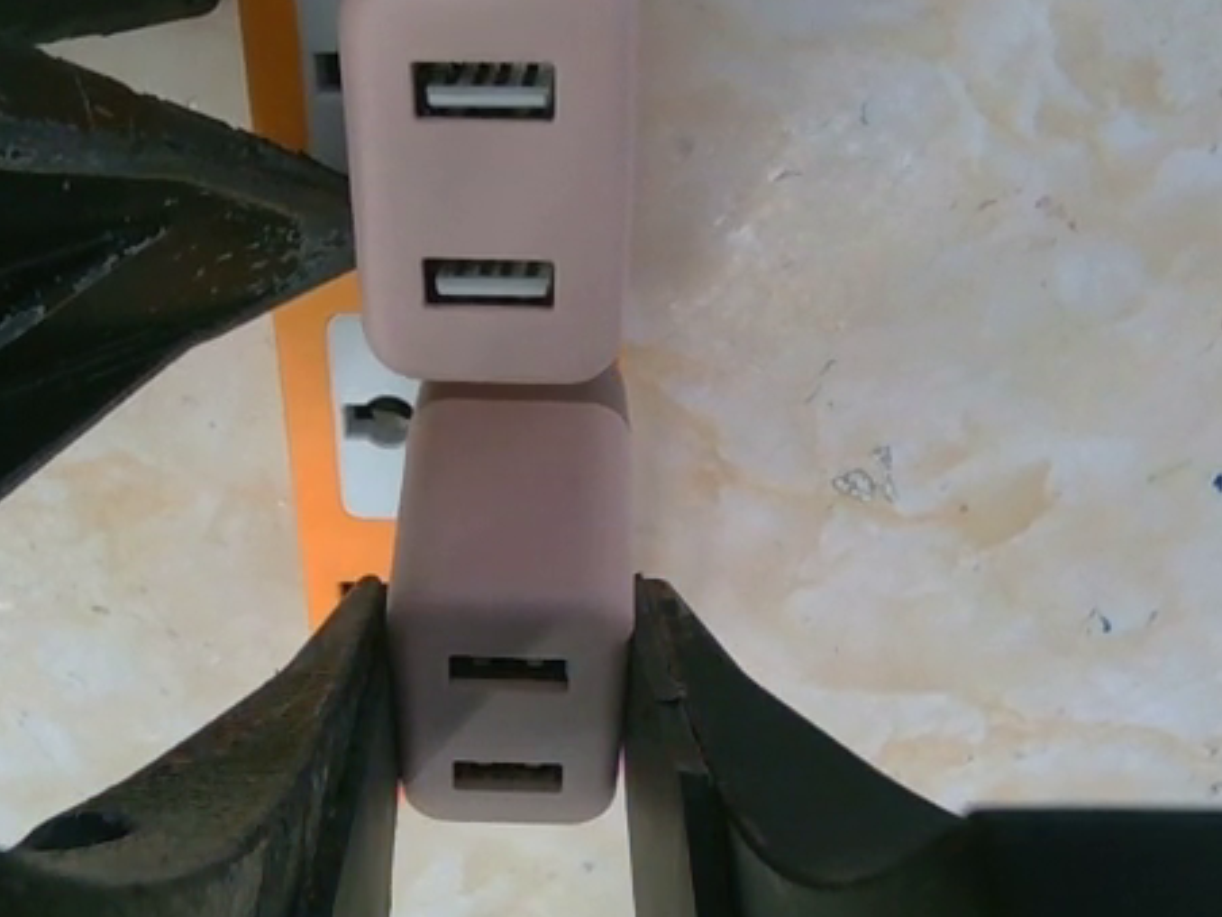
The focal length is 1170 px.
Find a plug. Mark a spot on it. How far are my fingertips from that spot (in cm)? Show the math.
Where the fingertips would meet: at (526, 589), depth ~ 14.9 cm
Plug: at (487, 1), depth ~ 9.6 cm
Forward = object depth - fingertip depth = 9.6 - 14.9 = -5.3 cm
Right of the fingertips ~ -0.2 cm
Down from the fingertips ~ -5.5 cm
Straight-line distance = sqrt(forward**2 + right**2 + down**2) = sqrt((-5.3)**2 + (-0.2)**2 + (-5.5)**2) = 7.6 cm
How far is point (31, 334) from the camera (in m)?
0.12
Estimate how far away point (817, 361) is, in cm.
19.6
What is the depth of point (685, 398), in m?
0.20
